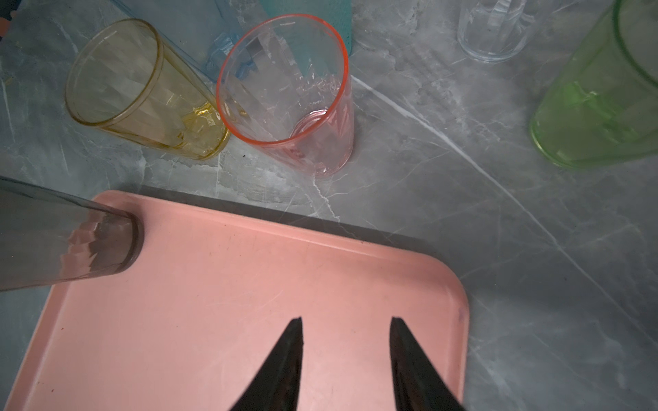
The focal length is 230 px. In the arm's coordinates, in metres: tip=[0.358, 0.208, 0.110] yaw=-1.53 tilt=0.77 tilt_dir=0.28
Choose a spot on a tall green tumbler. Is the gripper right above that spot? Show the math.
Tall green tumbler: pixel (595, 119)
Going straight down, the gripper lands at: (367, 300)
Offset right in the image ≈ 0.136 m
Offset up in the image ≈ 0.098 m
Image right, in the arm's axes = (cos(yaw), sin(yaw)) = (cos(-1.53), sin(-1.53)) = (0.041, -0.999)
Image up, in the arm's axes = (-sin(yaw), cos(yaw)) = (0.999, 0.041)
Move = offset right · image right + offset up · image up = 0.136 · (0.041, -0.999) + 0.098 · (0.999, 0.041) = (0.103, -0.132) m
New position = tip + move = (0.358, 0.208) + (0.103, -0.132) = (0.461, 0.076) m
Distance to move = √(0.103² + (-0.132)²) = 0.167 m
Lined up (within 0.02 m)? 0.167 ≥ 0.02, so no
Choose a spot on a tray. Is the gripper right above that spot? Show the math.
Tray: pixel (161, 336)
Going straight down, the gripper lands at: (367, 300)
Offset right in the image ≈ -0.188 m
Offset up in the image ≈ -0.031 m
Image right, in the arm's axes = (cos(yaw), sin(yaw)) = (cos(-1.53), sin(-1.53)) = (0.041, -0.999)
Image up, in the arm's axes = (-sin(yaw), cos(yaw)) = (0.999, 0.041)
Move = offset right · image right + offset up · image up = -0.188 · (0.041, -0.999) + (-0.031) · (0.999, 0.041) = (-0.039, 0.187) m
New position = tip + move = (0.358, 0.208) + (-0.039, 0.187) = (0.319, 0.395) m
Distance to move = √((-0.039)² + 0.187²) = 0.191 m
Lined up (within 0.02 m)? 0.191 ≥ 0.02, so no
